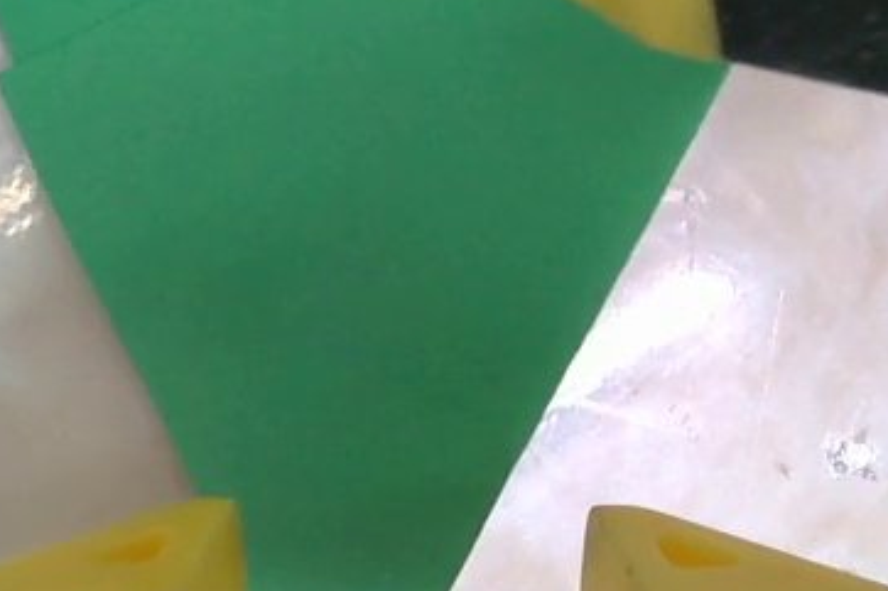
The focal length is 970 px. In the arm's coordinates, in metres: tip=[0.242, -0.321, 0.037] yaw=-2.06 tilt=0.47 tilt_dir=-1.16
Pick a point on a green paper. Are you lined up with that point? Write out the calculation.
Green paper: pixel (356, 175)
Where the gripper would land: (355, 462)
Error right in the image ≈ 0.000 m
Error up in the image ≈ 0.035 m
Image right, in the arm's axes = (cos(yaw), sin(yaw)) = (cos(-2.06), sin(-2.06)) = (-0.470, -0.883)
Image up, in the arm's axes = (-sin(yaw), cos(yaw)) = (0.883, -0.470)
Move = error right × image right + error up × image up = 0.000 × (-0.470, -0.883) + 0.035 × (0.883, -0.470) = (0.031, -0.016) m
Target = tip + move = (0.242, -0.321) + (0.031, -0.016) = (0.273, -0.337) m
Distance to move = √(0.031² + (-0.016)²) = 0.035 m
Lined up (within 0.02 m)? 0.035 ≥ 0.02, so no
